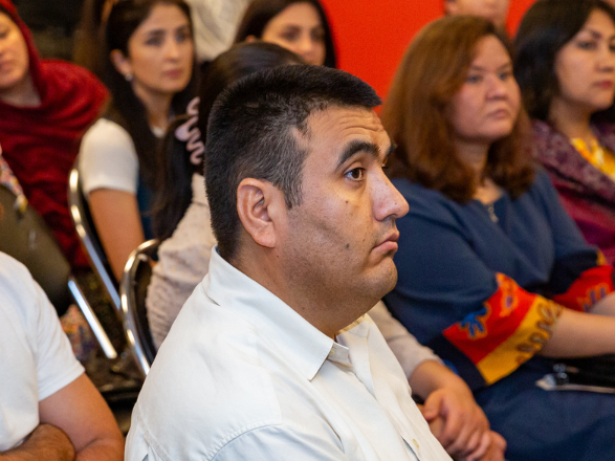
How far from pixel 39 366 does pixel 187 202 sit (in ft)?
2.26

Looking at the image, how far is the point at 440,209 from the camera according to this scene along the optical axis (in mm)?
2505

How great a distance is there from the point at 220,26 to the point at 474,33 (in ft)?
6.84

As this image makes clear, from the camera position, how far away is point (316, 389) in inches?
55.8

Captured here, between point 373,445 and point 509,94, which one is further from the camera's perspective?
point 509,94

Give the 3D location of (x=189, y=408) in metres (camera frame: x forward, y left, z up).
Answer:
(1.32, 0.12, -0.18)

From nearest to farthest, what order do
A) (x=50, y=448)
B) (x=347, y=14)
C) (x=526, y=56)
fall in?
(x=50, y=448) < (x=526, y=56) < (x=347, y=14)

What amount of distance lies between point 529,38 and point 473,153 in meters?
0.66

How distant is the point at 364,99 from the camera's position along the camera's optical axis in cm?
152

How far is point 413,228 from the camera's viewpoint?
247cm

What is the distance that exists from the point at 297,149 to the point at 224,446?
36cm

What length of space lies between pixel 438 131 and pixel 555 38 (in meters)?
0.74

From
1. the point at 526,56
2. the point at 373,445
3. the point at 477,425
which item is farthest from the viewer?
the point at 526,56

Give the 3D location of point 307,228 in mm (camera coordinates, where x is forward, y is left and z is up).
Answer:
(1448, 0, 2)

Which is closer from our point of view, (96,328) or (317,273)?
(317,273)

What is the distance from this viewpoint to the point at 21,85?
3.57 metres

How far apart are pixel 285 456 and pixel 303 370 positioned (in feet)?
0.51

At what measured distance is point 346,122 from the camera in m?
1.47

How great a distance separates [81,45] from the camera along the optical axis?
3.98m

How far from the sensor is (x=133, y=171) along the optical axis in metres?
3.15

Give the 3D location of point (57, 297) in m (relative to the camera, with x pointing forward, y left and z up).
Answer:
(2.99, 0.59, -0.16)

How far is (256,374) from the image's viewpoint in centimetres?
134

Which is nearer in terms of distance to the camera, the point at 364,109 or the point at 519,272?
the point at 364,109
